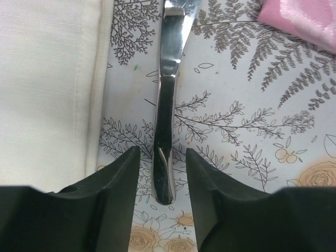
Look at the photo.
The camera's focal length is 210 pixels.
<question>Checking alignment with the napkin at (47, 89): does the arm go left or right?</question>
<answer>Left</answer>
<question>In which direction and by how much should the end effector translate sideways to align with the knife at (167, 105)?</question>
<answer>Right by 3 millimetres</answer>
<question>Still short of the napkin at (47, 89) after the jaws advance 50 millimetres straight ahead? (Y/N)</question>
<answer>N</answer>
<question>How much farther forward along the gripper's axis is the knife at (167, 105) than the fingertips?</question>
<answer>About 19 millimetres</answer>
